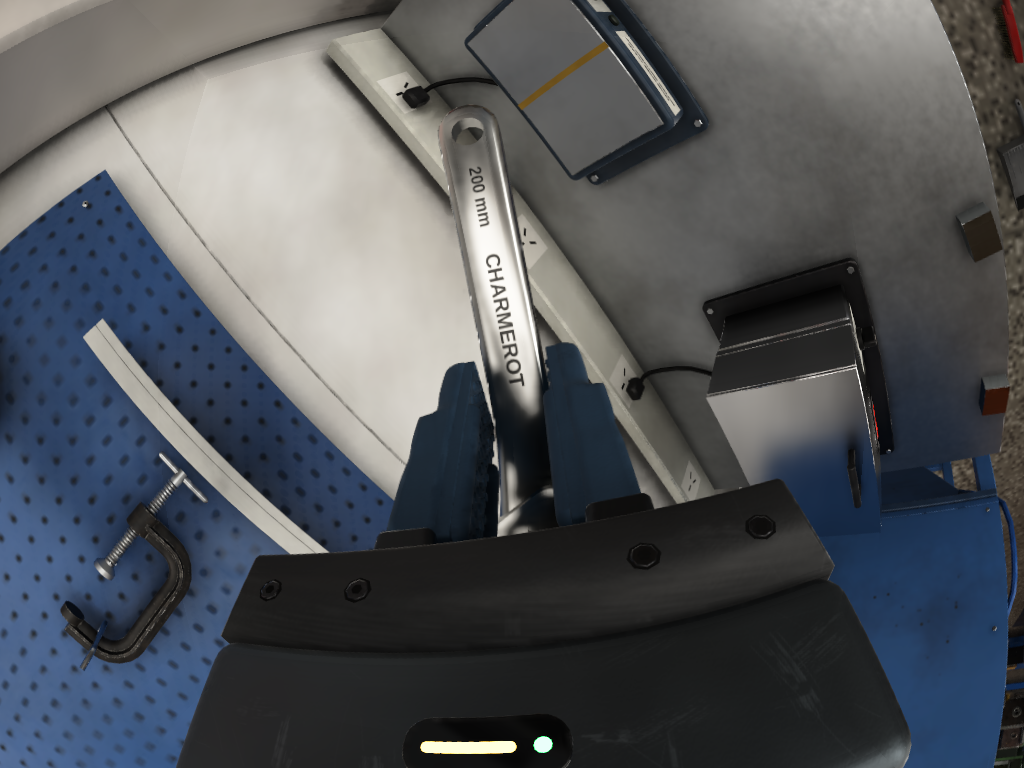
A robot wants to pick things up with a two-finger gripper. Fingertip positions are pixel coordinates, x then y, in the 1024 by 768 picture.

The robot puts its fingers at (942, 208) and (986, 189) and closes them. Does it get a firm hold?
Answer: No

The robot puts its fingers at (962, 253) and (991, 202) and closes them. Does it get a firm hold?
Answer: Yes

